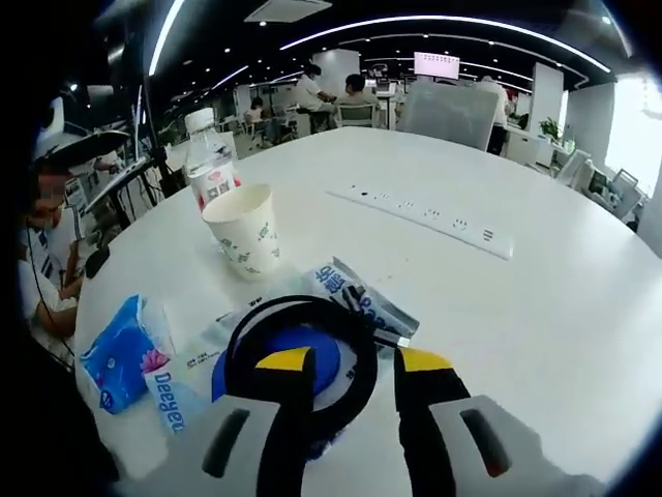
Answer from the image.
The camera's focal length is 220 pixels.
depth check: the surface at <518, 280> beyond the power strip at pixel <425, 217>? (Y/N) N
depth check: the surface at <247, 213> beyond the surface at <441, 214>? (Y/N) N
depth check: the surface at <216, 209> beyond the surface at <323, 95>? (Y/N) N
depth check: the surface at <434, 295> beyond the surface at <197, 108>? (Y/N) N
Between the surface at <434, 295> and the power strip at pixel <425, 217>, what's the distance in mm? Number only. 136
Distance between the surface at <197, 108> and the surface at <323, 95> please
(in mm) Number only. 3607
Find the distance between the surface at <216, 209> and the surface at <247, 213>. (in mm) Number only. 55
